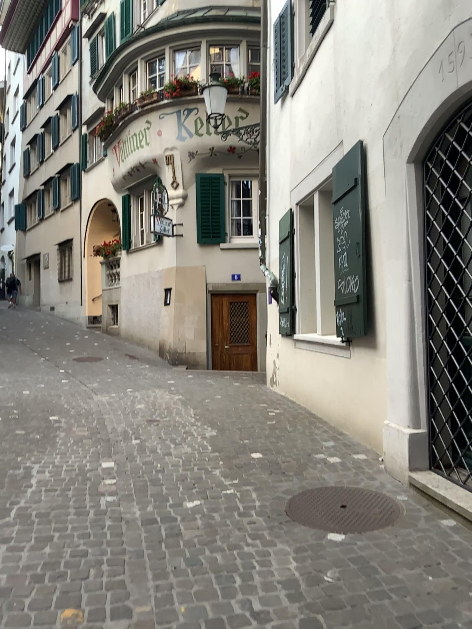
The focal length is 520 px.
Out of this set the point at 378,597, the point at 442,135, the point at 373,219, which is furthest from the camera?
the point at 373,219

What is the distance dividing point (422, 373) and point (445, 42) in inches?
84.7

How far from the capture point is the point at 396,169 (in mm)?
3807

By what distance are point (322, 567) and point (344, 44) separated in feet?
14.4

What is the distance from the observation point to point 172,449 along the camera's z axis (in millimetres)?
4516

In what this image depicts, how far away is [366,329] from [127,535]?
282 centimetres

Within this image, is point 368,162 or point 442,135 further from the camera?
point 368,162

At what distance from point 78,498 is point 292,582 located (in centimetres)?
162

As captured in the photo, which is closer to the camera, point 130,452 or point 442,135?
point 442,135

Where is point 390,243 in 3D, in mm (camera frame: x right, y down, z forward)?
(1171, -484, 3926)

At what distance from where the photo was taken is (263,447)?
4.57m

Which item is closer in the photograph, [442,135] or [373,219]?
[442,135]

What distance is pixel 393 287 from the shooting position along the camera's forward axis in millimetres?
3900

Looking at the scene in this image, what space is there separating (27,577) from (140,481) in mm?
1347

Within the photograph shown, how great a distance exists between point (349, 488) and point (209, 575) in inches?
55.6

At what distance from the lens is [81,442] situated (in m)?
4.70

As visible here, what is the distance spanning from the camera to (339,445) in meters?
4.58

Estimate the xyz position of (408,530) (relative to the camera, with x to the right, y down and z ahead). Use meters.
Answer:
(0.97, 1.25, 2.93)

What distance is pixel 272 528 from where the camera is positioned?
9.88 ft

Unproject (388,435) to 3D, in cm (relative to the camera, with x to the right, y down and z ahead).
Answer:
(113, 94, 385)

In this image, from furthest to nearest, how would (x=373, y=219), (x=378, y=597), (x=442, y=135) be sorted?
(x=373, y=219) → (x=442, y=135) → (x=378, y=597)

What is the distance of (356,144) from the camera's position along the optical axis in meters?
4.56

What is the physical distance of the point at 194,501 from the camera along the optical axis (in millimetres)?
3402
